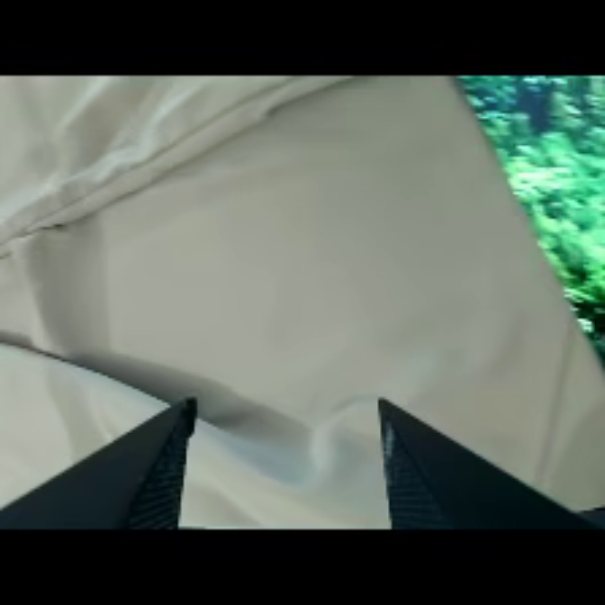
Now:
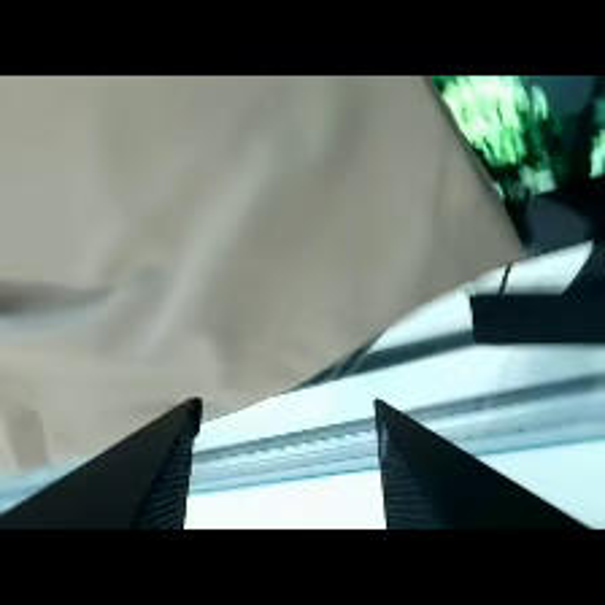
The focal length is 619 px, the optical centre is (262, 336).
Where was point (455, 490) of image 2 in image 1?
on the gripper
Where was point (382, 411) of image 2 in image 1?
on the gripper
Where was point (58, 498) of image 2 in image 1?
on the gripper
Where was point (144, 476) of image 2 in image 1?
on the gripper
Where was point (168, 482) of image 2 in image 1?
on the gripper
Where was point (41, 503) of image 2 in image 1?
on the gripper
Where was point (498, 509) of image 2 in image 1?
on the gripper
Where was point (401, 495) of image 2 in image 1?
on the gripper
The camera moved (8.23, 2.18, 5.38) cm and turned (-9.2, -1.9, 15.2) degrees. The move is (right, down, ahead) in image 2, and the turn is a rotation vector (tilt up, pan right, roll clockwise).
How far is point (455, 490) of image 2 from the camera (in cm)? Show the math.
Same point in image 1: it moves with the camera, so can't triangulate
Depth ≈ 11.4 cm
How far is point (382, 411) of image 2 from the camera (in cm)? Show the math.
Same point in image 1: it moves with the camera, so can't triangulate
Depth ≈ 15.9 cm
